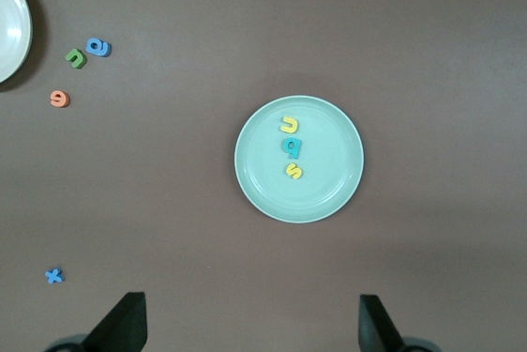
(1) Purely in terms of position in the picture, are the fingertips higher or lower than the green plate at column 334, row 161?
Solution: lower
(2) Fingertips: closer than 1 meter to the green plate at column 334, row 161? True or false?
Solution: true
